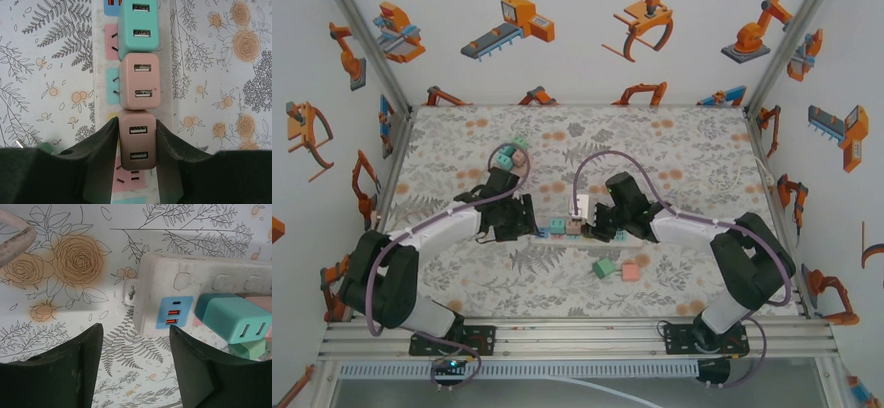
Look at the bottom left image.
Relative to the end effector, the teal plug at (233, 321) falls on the right.
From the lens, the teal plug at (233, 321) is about 122 mm away.
